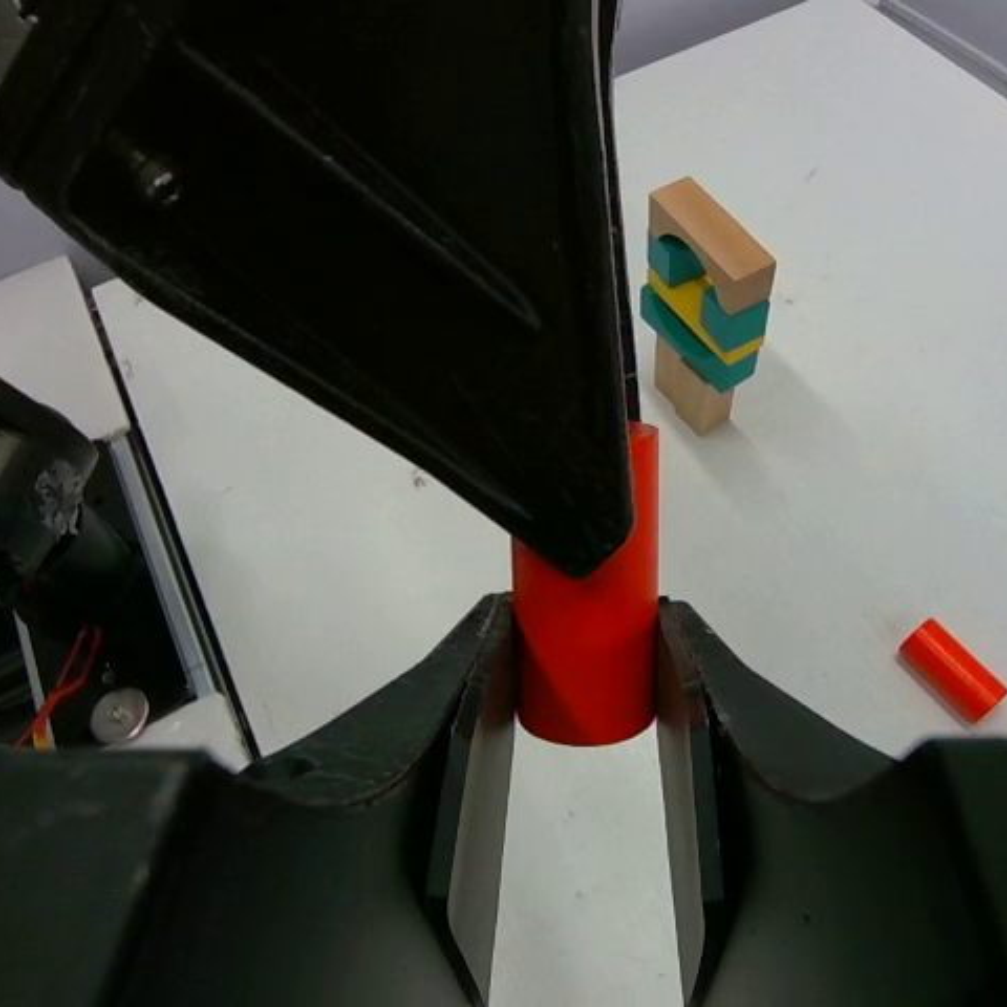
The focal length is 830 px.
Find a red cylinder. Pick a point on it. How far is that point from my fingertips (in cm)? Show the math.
Where the fingertips would meet: at (584, 616), depth ≈ 14.9 cm
Red cylinder: at (588, 630), depth ≈ 12.7 cm
Ahead = object depth − fingertip depth = 12.7 − 14.9 = -2.2 cm
Right of the fingertips ≈ 0.1 cm
Down from the fingertips ≈ -0.1 cm
Distance = √(ahead² + right² + down²) = √((-2.2)² + 0.1² + (-0.1)²) = 2.2 cm
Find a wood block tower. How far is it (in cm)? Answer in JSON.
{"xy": [710, 273], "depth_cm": 39.7}
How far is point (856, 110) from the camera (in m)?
0.661
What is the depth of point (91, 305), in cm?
60.1
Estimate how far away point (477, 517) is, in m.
0.483
